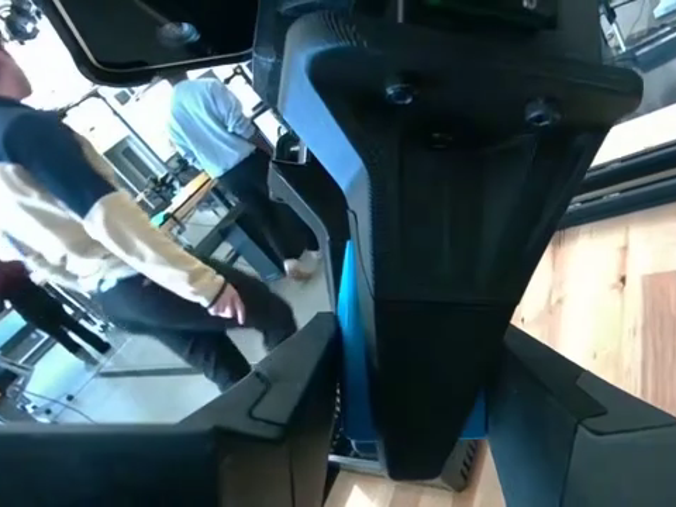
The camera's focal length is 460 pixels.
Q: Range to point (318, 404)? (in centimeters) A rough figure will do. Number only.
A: 8
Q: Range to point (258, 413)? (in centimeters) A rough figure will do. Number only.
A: 6
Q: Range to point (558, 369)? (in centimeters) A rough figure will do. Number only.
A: 7
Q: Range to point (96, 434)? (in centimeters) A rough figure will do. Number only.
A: 4
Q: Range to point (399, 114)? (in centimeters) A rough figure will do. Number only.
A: 7
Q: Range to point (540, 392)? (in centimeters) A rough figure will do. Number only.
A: 7
